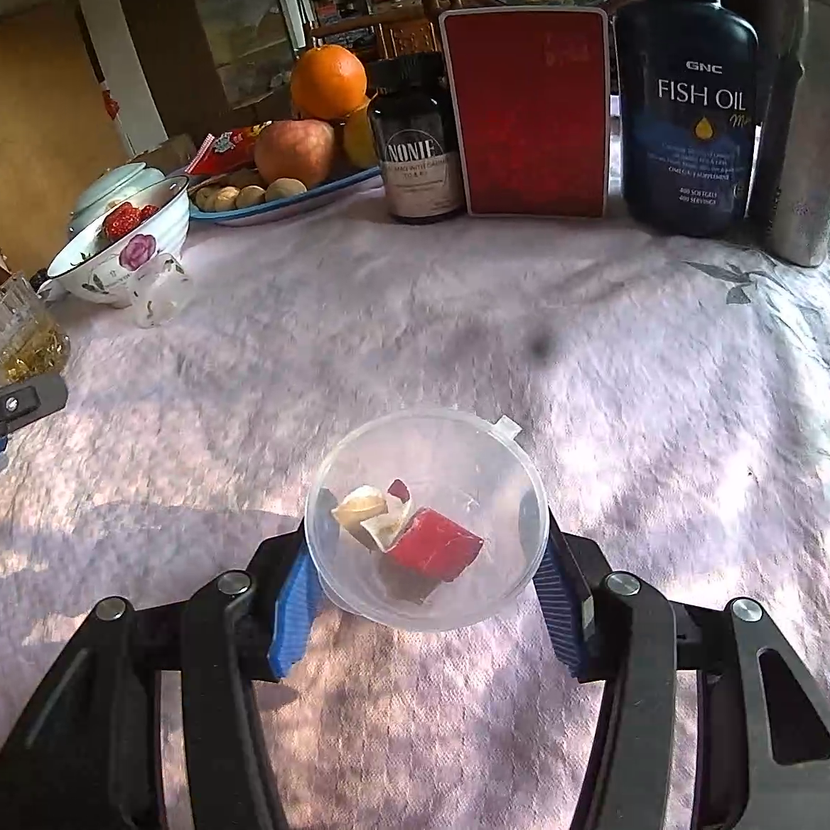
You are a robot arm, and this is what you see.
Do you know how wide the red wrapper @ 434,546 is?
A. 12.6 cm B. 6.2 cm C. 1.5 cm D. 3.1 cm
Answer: C
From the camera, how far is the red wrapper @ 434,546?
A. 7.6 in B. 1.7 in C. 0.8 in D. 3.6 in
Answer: D
